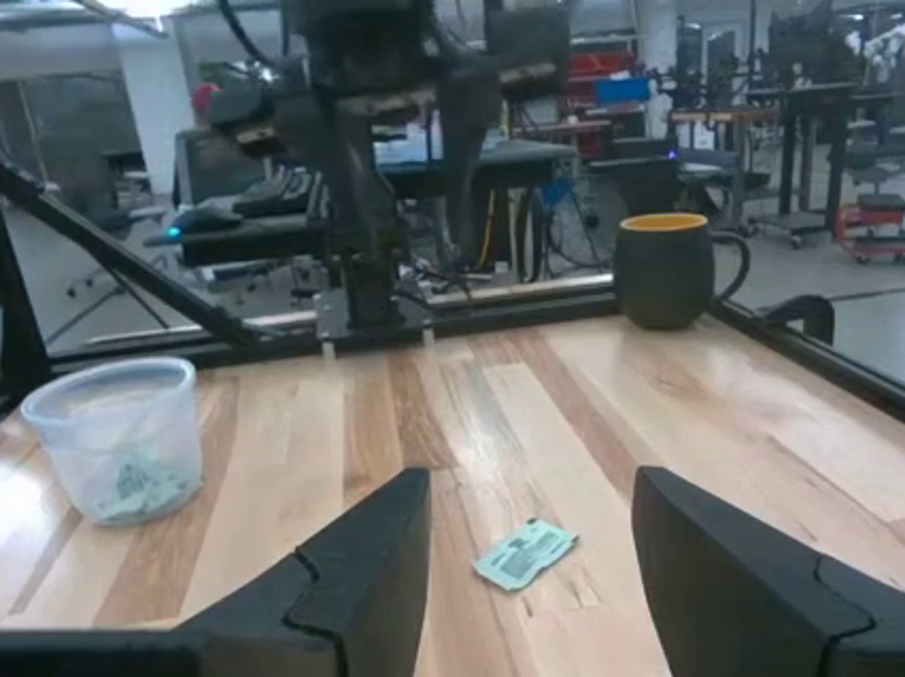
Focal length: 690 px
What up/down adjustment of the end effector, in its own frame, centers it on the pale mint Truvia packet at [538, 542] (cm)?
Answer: 17.7 centimeters down
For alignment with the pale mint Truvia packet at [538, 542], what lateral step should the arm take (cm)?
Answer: 2.8 centimeters to the right
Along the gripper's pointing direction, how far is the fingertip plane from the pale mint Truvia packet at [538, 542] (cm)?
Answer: approx. 24.8 centimeters
